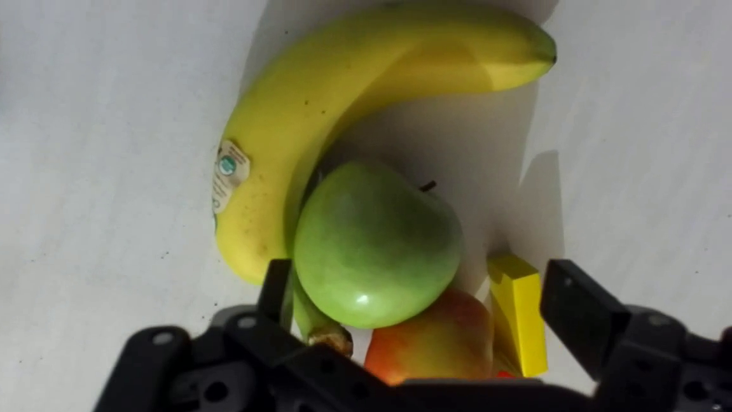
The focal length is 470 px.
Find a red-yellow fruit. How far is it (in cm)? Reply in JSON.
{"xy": [435, 340], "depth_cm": 20.0}
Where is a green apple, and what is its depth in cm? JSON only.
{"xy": [379, 246], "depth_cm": 18.2}
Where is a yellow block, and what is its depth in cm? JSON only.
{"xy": [524, 312], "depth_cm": 23.9}
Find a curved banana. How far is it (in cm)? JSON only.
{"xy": [311, 108], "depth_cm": 18.6}
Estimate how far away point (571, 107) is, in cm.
23.7
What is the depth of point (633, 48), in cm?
23.2
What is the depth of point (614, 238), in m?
0.265
